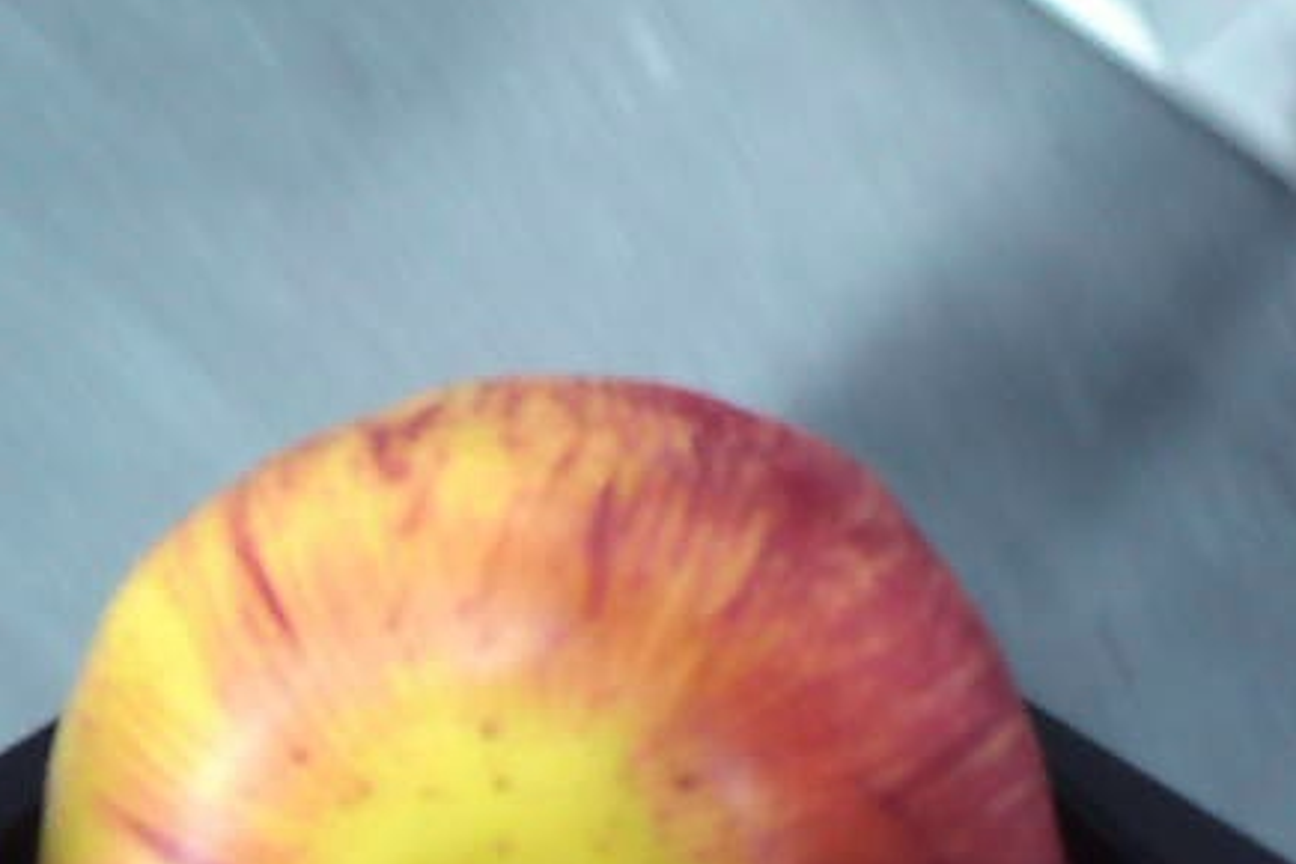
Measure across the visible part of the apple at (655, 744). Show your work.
Physical span ≈ 5.7 cm
Edge pixels: (55, 744), (1035, 744)
Apparent span = 1035 - 55 = 980 px
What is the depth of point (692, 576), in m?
0.07
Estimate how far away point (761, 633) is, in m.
0.07
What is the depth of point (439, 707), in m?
0.07
